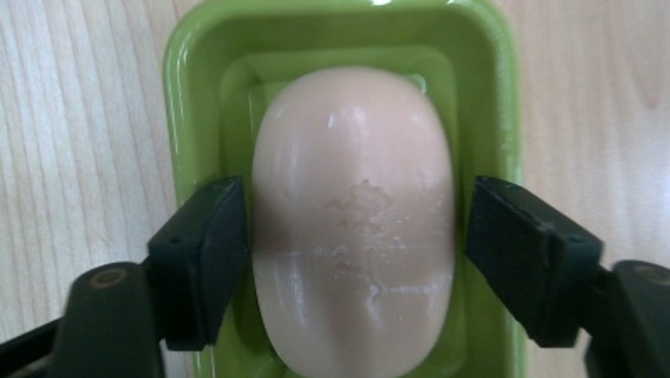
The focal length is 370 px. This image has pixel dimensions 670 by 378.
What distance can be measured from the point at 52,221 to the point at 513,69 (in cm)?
15.8

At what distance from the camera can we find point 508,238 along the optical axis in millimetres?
79

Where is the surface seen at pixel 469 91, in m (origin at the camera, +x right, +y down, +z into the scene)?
(0.044, -0.032, 0.119)

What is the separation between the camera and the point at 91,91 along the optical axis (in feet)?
0.414

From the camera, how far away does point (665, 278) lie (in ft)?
0.201

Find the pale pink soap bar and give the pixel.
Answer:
(352, 216)

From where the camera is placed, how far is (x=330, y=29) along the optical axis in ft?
0.327

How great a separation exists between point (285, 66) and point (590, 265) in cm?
9.8

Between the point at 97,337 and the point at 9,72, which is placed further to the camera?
the point at 9,72

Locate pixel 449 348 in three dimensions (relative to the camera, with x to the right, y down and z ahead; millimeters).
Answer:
(39, 54, 123)

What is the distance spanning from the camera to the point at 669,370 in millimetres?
46

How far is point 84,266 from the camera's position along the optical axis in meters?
0.128

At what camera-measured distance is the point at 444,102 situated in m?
0.128

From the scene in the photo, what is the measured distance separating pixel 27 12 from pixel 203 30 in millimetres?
80

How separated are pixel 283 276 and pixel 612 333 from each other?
6.5 cm

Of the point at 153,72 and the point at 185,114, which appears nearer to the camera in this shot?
the point at 185,114

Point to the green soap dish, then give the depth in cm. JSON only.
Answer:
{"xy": [180, 107], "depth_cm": 9.3}

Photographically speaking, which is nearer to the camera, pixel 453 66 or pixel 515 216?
pixel 515 216

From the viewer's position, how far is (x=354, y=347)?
8.5cm
